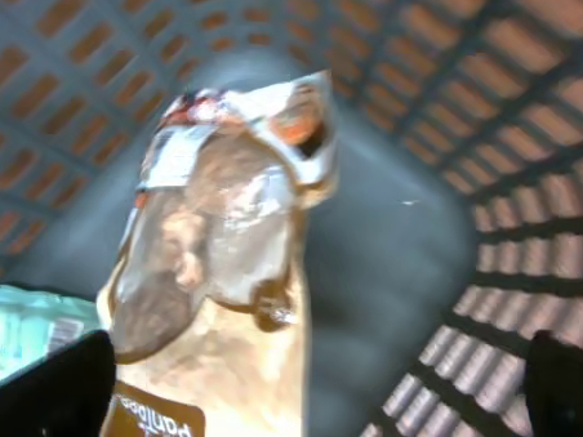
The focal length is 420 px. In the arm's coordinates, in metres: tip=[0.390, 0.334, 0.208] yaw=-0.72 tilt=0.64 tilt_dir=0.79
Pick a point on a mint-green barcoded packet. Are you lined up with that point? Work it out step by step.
Mint-green barcoded packet: pixel (17, 322)
Going straight down, the gripper lands at: (296, 307)
Error right in the picture ≈ -0.166 m
Error up in the picture ≈ -0.010 m
Picture right, in the arm's axes = (cos(yaw), sin(yaw)) = (cos(-0.72), sin(-0.72)) = (0.752, -0.659)
Picture up, in the arm's axes = (-sin(yaw), cos(yaw)) = (0.659, 0.752)
Move = error right * picture right + error up * picture up = -0.166 * (0.752, -0.659) + (-0.010) * (0.659, 0.752) = (-0.131, 0.102) m
New position = tip + move = (0.390, 0.334) + (-0.131, 0.102) = (0.259, 0.436) m
Length of the move = sqrt((-0.131)^2 + 0.102^2) = 0.166 m
Lined up (within 0.02 m)? 0.166 >= 0.02, so no
